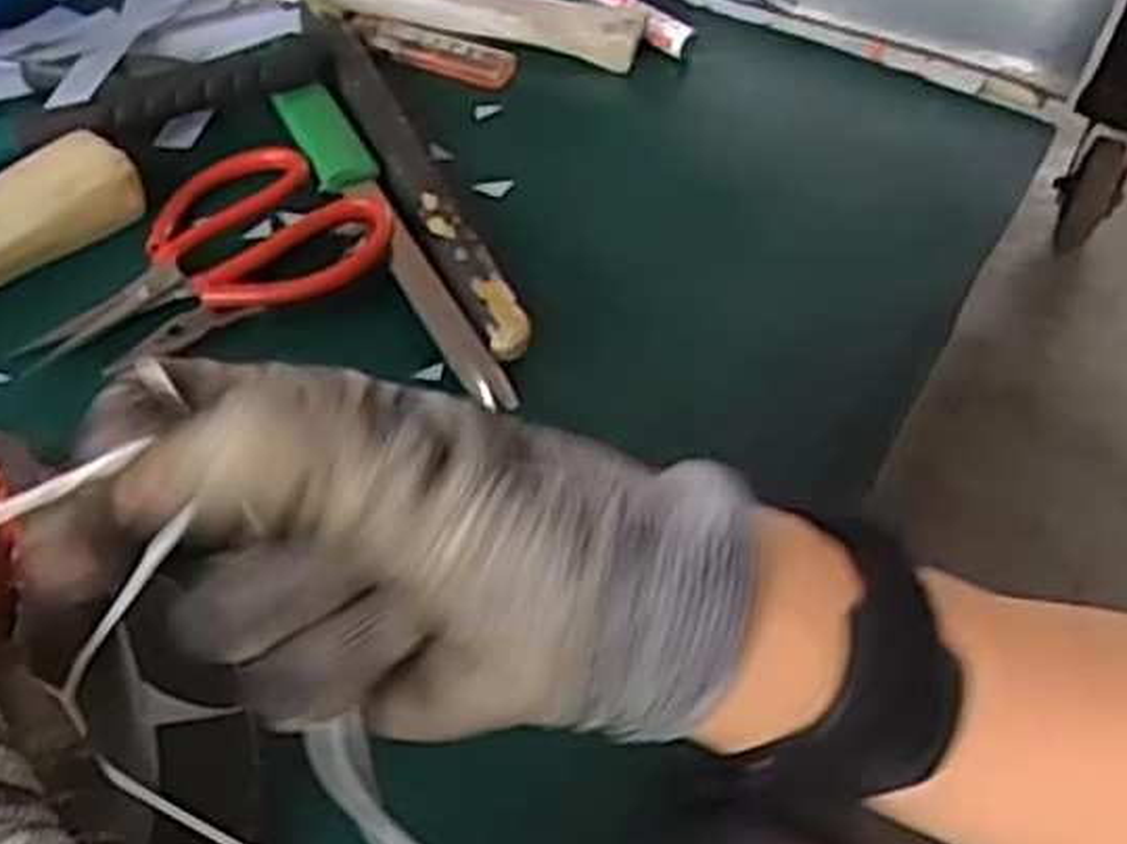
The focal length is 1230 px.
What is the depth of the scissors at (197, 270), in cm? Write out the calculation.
Edge pixels: (24, 353), (396, 216)
Real span across the view ~ 16.2 cm
Span in pixels = sqrt((396 - 24)**2 + (353 - 216)**2) = 396 px
Depth = focal length * real span / span in pixels = 1230 * 16.2 / 396 = 50.3 cm
